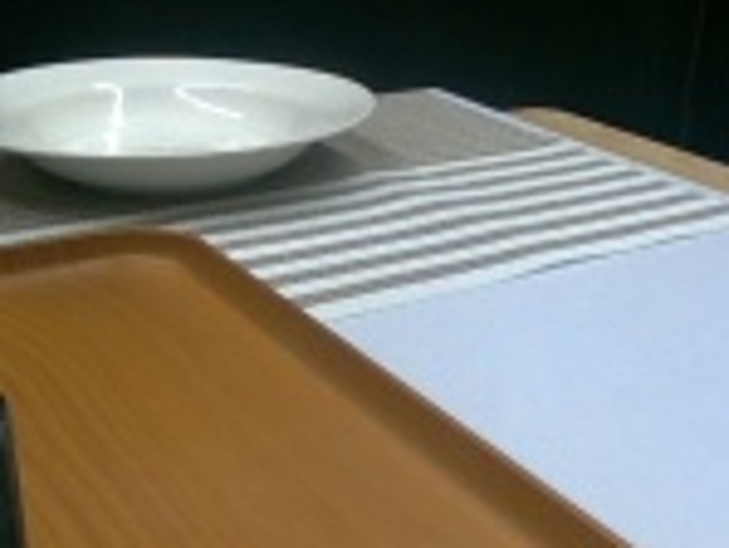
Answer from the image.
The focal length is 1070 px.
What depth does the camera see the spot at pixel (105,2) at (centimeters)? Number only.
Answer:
79.7
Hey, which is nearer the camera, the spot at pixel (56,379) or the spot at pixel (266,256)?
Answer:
spot at pixel (56,379)
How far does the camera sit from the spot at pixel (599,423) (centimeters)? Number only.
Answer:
32.6
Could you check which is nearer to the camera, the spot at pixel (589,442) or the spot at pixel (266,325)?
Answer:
spot at pixel (589,442)
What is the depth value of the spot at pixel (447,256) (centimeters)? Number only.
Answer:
45.4
